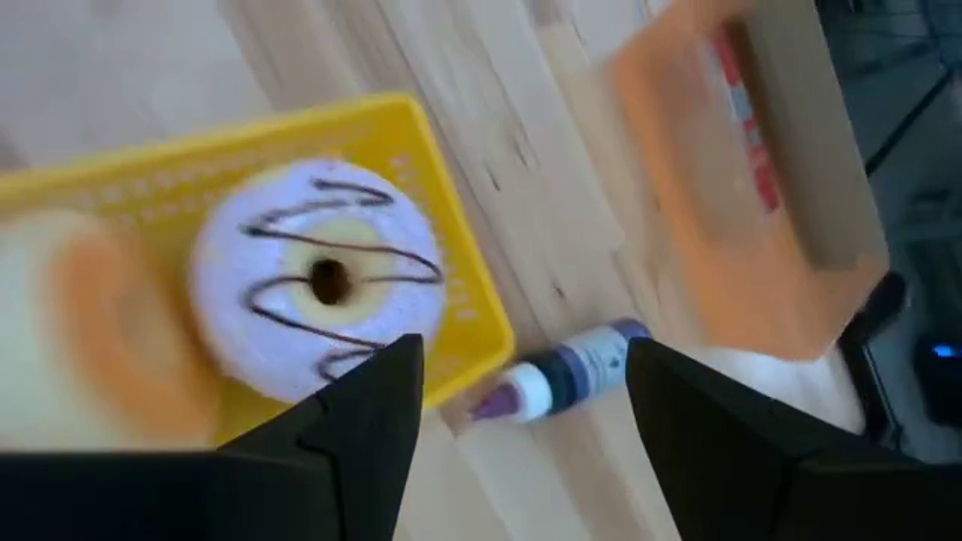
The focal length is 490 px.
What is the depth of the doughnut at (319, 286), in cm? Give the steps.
Physical span ~ 8.0 cm
Edges: (198, 323), (427, 220)
Span in pixels = sqrt((427 - 198)**2 + (323 - 220)**2) = 251 px
Depth = focal length * physical span / span in pixels = 490 * 8.0 / 251 = 15.6 cm
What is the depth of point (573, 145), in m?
0.315
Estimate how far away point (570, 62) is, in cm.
32.2
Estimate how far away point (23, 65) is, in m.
0.170
